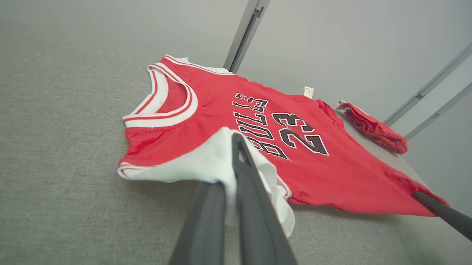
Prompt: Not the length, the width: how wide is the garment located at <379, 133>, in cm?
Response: 4.6cm

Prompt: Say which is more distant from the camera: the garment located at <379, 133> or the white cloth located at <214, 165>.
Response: The garment

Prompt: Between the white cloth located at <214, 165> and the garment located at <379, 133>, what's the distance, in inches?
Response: 20.5in

